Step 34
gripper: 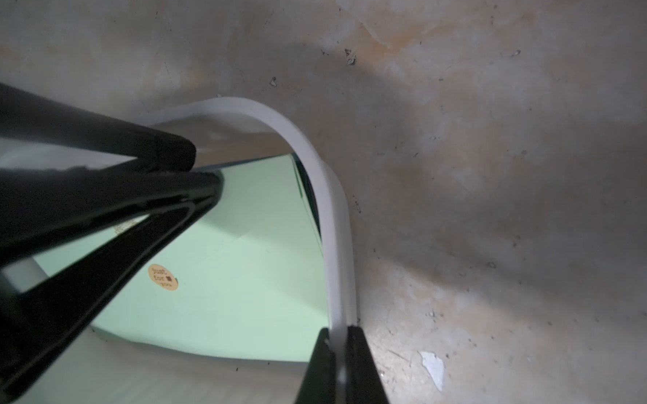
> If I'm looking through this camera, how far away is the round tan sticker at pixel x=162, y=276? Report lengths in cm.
16.3 cm
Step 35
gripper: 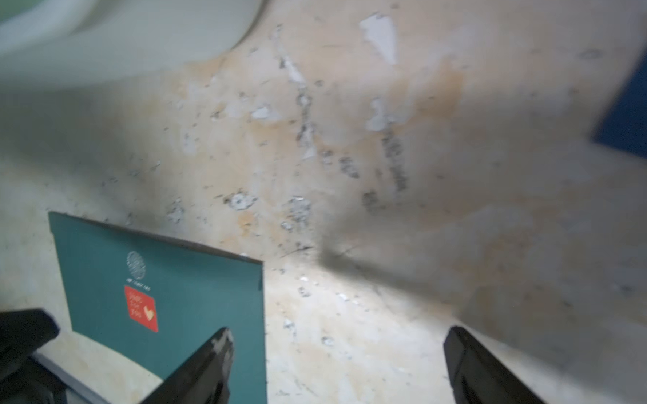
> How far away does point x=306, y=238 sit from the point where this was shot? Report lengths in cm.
12.5 cm
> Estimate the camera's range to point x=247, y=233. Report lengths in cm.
13.9 cm
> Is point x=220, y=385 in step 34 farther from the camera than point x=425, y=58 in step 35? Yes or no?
yes
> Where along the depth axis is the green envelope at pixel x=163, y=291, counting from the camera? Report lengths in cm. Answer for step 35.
17.8 cm
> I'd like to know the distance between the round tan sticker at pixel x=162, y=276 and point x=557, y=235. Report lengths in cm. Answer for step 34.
22.6 cm
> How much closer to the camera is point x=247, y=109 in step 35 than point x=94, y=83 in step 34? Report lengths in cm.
10.5 cm
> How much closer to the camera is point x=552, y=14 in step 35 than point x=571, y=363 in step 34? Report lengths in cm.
3.9 cm
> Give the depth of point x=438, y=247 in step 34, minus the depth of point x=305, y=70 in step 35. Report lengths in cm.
2.4 cm
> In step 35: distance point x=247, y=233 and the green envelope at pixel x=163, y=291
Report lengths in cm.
9.2 cm
